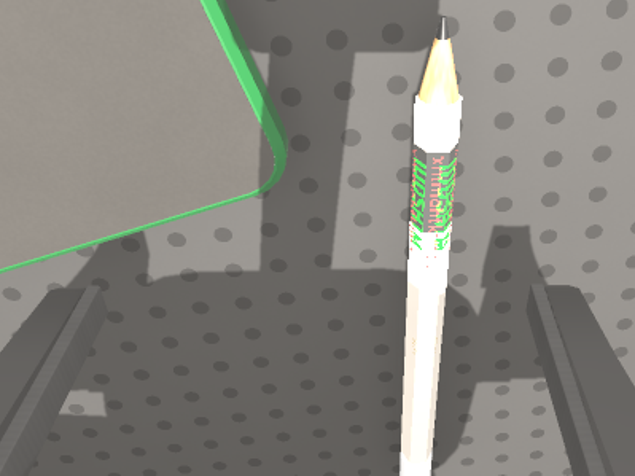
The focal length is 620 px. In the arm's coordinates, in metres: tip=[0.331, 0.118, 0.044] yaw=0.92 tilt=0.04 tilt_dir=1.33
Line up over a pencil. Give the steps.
Pencil: at (428, 249)
Where the gripper would land: (322, 209)
Gap right in the picture ≈ 0.022 m
Gap up in the picture ≈ -0.004 m
Picture right, in the arm's axes = (cos(yaw), sin(yaw)) = (cos(0.92), sin(0.92)) = (0.606, 0.796)
Picture up, in the arm's axes = (-sin(yaw), cos(yaw)) = (-0.796, 0.606)
Move = gap right × picture right + gap up × picture up = 0.022 × (0.606, 0.796) + (-0.004) × (-0.796, 0.606) = (0.017, 0.015) m
Target = tip + move = (0.331, 0.118) + (0.017, 0.015) = (0.348, 0.133) m
Distance to move = √(0.017² + 0.015²) = 0.023 m
Already lined up (within 0.02 m)? 0.023 ≥ 0.02, so no
